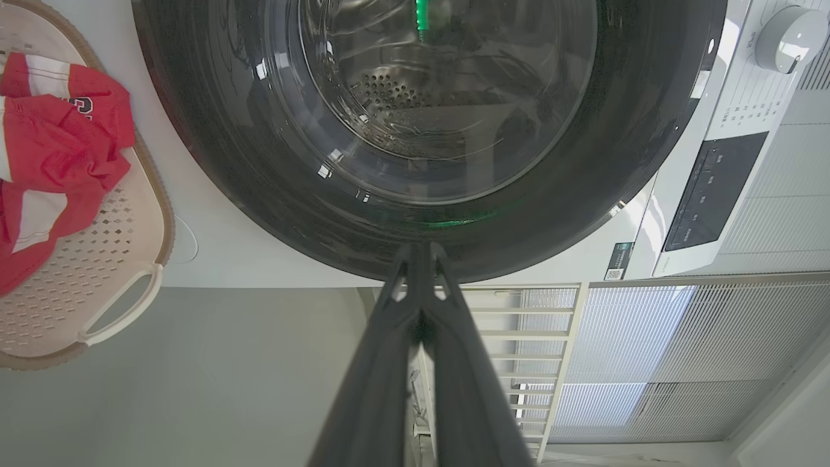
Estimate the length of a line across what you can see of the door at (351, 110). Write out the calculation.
Actual size ≈ 48.1 cm
Endpoints: (166, 110), (683, 110)
Size in the image = 683 − 166 = 517 px
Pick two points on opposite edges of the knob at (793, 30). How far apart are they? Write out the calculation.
Actual size ≈ 5.7 cm
Endpoints: (779, 72), (801, 7)
Size in the image = √((801 − 779)² + (72 − 7)²) = 69 px
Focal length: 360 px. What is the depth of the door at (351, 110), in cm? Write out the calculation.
Depth = focal length × actual size / size in the image = 360 × 48.1 / 517 = 33.5 cm
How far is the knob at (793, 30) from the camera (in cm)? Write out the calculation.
Depth = focal length × actual size / size in the image = 360 × 5.7 / 69 = 29.7 cm
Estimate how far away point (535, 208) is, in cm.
39.5
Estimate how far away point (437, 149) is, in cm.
41.1
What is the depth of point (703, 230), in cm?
46.5
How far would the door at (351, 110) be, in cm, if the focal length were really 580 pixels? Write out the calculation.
Depth = focal length × actual size / size in the image = 580 × 48.1 / 517 = 54.0 cm
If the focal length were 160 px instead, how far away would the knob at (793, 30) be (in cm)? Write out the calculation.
Depth = focal length × actual size / size in the image = 160 × 5.7 / 69 = 13.2 cm
